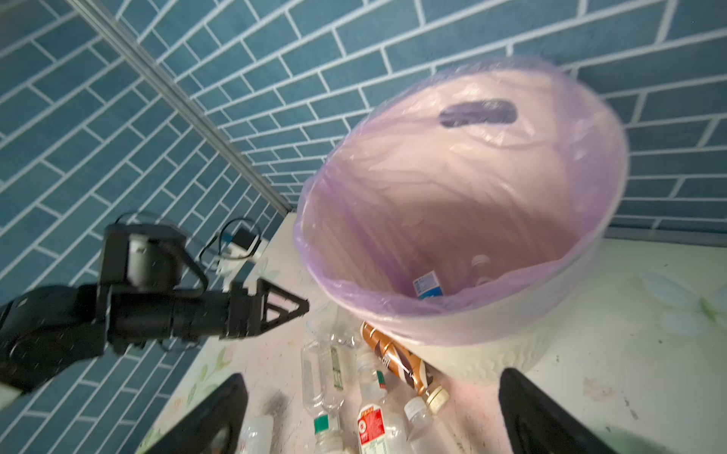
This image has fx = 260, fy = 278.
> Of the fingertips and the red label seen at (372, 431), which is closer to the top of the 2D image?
the fingertips
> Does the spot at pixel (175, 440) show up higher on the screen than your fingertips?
no
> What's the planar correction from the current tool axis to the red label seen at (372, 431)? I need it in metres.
0.006 right, 0.293 down
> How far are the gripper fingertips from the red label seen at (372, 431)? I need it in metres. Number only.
0.325
